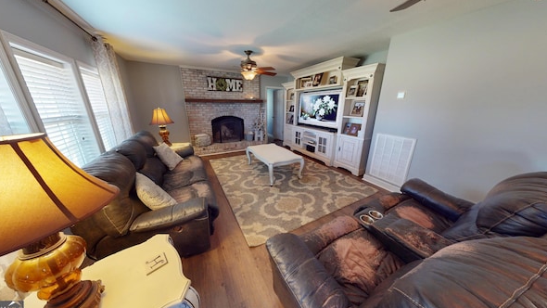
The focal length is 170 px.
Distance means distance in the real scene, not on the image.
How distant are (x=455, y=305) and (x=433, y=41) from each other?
282 centimetres

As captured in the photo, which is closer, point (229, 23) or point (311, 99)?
point (229, 23)

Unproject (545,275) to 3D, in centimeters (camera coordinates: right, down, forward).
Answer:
(63, 28, 41)

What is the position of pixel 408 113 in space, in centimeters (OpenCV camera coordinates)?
(188, -57, 237)

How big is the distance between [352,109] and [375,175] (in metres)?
1.27

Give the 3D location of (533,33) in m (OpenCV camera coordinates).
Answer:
(2.31, -1.07, 1.51)

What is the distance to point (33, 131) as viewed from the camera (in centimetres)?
134

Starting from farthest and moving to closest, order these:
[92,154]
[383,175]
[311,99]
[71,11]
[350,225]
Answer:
[311,99], [383,175], [92,154], [71,11], [350,225]

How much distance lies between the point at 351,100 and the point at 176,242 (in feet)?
11.2

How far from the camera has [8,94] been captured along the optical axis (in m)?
1.15

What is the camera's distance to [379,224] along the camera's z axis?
112cm

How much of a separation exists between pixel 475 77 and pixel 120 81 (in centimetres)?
479

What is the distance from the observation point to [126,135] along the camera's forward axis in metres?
2.84

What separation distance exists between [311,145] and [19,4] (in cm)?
415

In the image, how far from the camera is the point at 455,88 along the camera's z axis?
1.94 meters

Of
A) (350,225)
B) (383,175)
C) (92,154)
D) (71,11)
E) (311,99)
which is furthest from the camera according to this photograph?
(311,99)

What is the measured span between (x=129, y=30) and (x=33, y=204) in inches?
106

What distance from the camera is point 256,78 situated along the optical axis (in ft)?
15.9

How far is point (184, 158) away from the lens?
294cm

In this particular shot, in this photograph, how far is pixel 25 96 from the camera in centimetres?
125

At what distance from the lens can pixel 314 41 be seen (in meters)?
2.53

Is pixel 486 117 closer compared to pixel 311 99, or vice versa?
pixel 486 117
